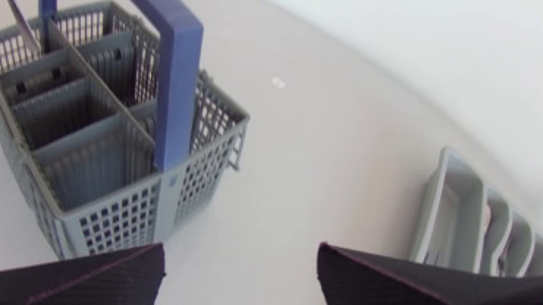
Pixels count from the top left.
- What's the distance from my viewpoint to the spot at (201,160)?
A. 0.342 m B. 0.225 m
- B. 0.225 m
- Does the spot at (307,91) appear closer to the camera than the spot at (443,274) in this picture?
A. Yes B. No
- B. No
- What depth would a depth sensor at the camera report for the spot at (212,291)?
A. 0.264 m B. 0.546 m C. 0.128 m
- A. 0.264 m
- From the spot at (253,295), how far is the spot at (212,291)?
A. 0.011 m B. 0.020 m C. 0.068 m D. 0.037 m
- D. 0.037 m
- The spot at (253,295) or the spot at (477,257), which one's closer?
A. the spot at (253,295) B. the spot at (477,257)
- A. the spot at (253,295)
- Tell me how far into the scene the spot at (305,282) sits, measured from the camera.
A. 0.614 m B. 0.299 m C. 0.071 m D. 0.146 m
- B. 0.299 m
